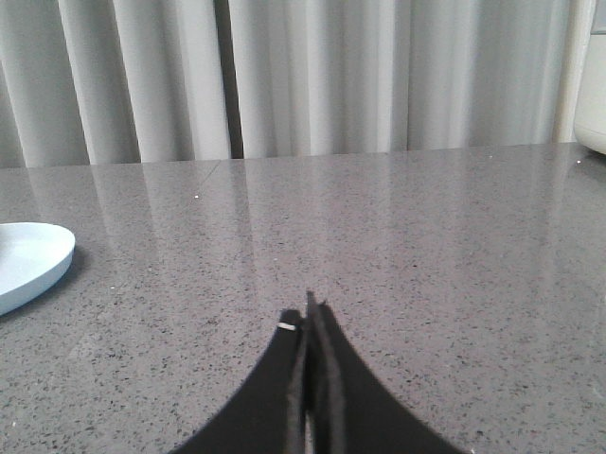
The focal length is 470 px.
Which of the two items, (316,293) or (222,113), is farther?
(222,113)

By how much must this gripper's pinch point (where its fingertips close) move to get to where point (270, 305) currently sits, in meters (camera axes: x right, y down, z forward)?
(-0.024, 0.033, 0.218)

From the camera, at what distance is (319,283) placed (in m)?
0.362

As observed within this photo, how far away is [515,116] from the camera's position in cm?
76.8

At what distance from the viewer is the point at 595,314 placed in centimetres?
30.5

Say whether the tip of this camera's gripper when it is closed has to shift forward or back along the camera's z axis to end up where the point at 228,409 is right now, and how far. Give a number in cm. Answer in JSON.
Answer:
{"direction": "back", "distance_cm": 4.4}

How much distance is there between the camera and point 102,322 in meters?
0.327

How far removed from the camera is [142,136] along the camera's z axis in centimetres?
77.8

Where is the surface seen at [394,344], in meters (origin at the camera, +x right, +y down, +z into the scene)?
(0.058, 0.079, 0.286)

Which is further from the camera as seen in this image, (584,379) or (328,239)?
(328,239)

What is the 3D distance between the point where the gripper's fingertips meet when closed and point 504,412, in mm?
164

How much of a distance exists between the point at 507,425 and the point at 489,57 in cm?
65.0

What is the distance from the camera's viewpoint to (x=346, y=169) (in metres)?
0.677

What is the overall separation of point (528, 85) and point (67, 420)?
766 millimetres

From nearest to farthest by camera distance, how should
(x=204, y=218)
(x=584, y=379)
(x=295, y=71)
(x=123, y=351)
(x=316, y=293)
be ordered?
(x=584, y=379), (x=123, y=351), (x=316, y=293), (x=204, y=218), (x=295, y=71)

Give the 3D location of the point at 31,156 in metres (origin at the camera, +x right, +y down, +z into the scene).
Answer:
(-0.448, -0.099, 0.786)

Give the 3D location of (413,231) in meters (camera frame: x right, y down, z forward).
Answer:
(0.109, 0.015, 0.449)

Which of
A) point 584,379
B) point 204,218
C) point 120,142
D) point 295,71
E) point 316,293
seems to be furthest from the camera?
point 120,142

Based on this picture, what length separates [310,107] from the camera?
745 millimetres

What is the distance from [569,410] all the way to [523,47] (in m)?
0.649

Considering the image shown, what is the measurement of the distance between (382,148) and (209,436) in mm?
725

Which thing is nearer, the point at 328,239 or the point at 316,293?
the point at 316,293

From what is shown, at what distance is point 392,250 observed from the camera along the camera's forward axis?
0.412 m

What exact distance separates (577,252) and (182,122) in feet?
2.037

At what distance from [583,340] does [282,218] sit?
11.70 inches

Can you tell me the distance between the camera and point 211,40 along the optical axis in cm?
72.6

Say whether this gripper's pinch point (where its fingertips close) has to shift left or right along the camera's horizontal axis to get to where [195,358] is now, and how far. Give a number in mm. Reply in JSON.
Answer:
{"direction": "left", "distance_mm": 66}
